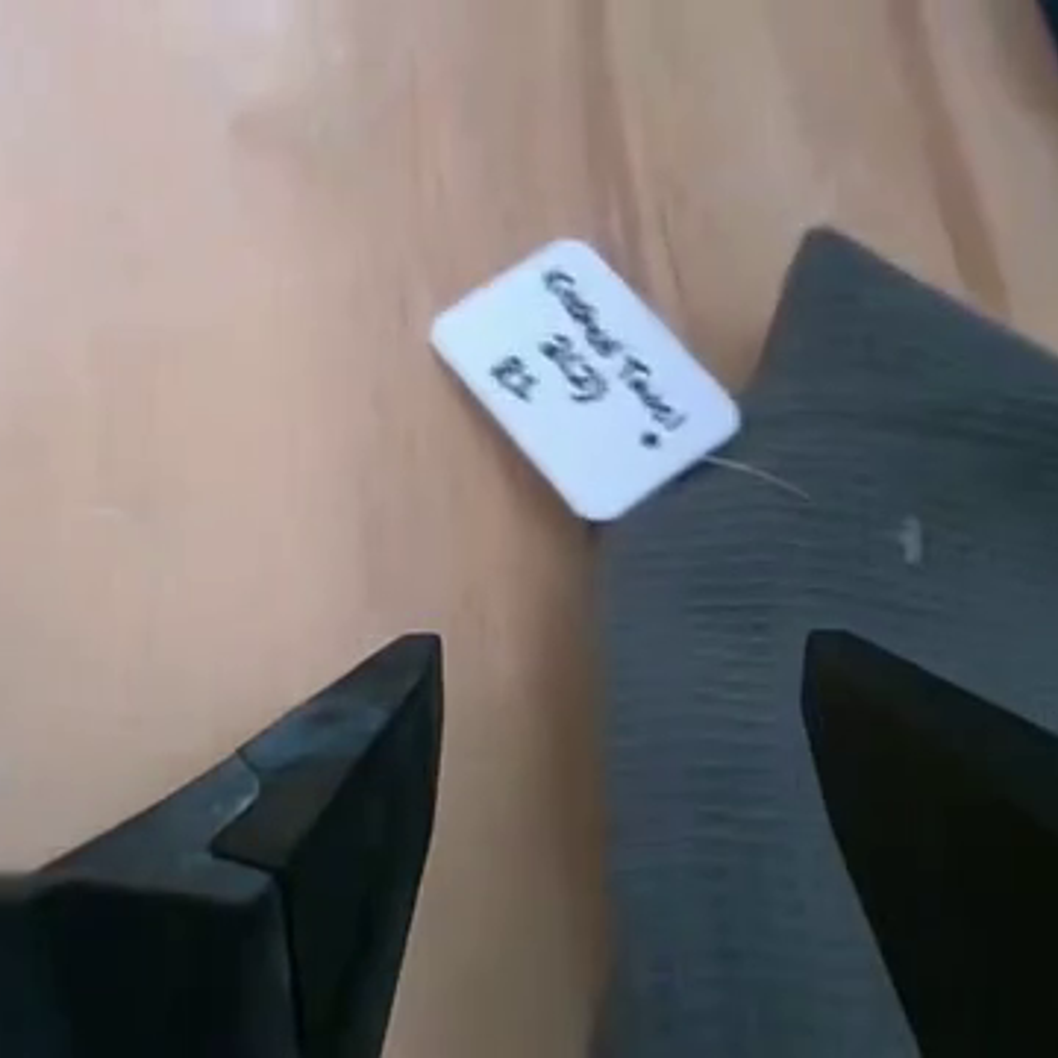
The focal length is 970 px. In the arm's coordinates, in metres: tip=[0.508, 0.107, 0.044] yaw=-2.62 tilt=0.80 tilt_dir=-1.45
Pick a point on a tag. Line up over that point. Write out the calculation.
Tag: at (586, 386)
Where the gripper would land: (494, 752)
Error right in the image ≈ 0.014 m
Error up in the image ≈ 0.064 m
Image right, in the arm's axes = (cos(yaw), sin(yaw)) = (cos(-2.62), sin(-2.62)) = (-0.867, -0.498)
Image up, in the arm's axes = (-sin(yaw), cos(yaw)) = (0.498, -0.867)
Move = error right · image right + error up · image up = 0.014 · (-0.867, -0.498) + 0.064 · (0.498, -0.867) = (0.020, -0.062) m
New position = tip + move = (0.508, 0.107) + (0.020, -0.062) = (0.528, 0.045) m
Length of the move = √(0.020² + (-0.062)²) = 0.065 m
Lined up already (within 0.02 m)? 0.065 ≥ 0.02, so no
